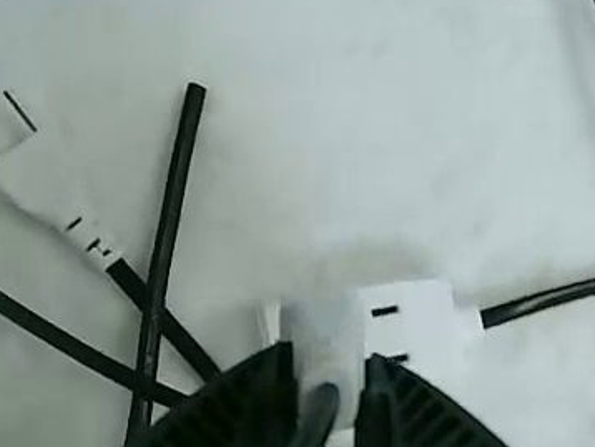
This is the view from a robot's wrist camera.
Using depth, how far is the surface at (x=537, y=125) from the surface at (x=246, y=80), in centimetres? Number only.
8.2
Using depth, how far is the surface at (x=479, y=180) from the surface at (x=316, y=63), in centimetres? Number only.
5.6
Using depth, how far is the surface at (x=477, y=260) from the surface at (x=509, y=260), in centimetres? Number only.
0.9
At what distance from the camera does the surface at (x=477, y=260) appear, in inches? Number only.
7.9
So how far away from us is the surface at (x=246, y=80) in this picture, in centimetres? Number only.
21.0
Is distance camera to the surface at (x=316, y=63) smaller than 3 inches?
No.
